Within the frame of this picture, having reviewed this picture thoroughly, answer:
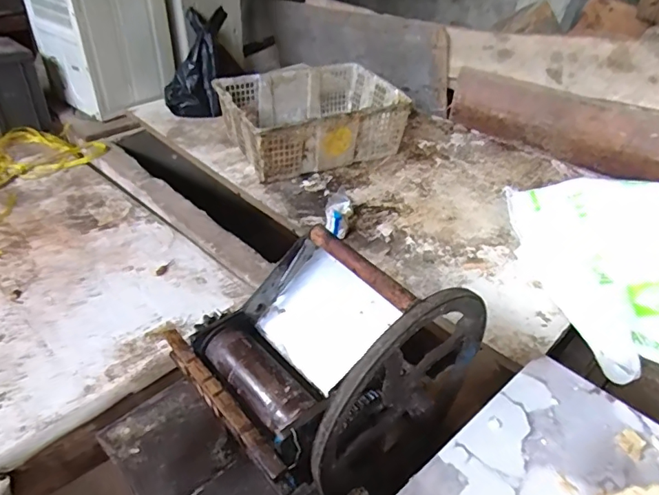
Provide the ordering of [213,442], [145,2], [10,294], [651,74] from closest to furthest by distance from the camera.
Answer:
[213,442], [10,294], [651,74], [145,2]

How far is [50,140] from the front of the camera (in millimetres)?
1504

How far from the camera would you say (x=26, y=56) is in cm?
144.0

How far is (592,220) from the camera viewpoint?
96.2 cm

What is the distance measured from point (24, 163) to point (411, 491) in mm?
1382

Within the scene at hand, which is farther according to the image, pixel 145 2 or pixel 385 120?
pixel 145 2

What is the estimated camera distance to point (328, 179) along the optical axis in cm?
132.6

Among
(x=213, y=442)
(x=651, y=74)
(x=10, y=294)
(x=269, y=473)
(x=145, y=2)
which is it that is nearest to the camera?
(x=269, y=473)

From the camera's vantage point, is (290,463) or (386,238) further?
(386,238)

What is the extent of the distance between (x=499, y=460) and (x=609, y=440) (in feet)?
0.392

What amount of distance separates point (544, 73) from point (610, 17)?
112.7 cm

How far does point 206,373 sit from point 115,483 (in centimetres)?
94.5

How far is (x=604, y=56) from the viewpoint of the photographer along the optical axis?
131.1 centimetres

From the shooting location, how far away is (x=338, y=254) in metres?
0.591

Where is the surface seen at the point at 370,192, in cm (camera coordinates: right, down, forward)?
(10.5, -14.1, 128.0)

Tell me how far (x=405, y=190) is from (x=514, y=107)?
0.503 meters

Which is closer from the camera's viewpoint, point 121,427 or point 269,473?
point 269,473

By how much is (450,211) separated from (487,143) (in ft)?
1.375

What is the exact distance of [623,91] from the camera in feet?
4.350

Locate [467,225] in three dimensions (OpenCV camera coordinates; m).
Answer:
(0.329, -0.052, 1.178)

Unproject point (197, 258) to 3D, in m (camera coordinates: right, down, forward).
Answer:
(-0.293, 0.025, 1.098)

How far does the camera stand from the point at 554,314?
943 mm

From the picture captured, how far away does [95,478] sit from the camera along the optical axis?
4.189 ft
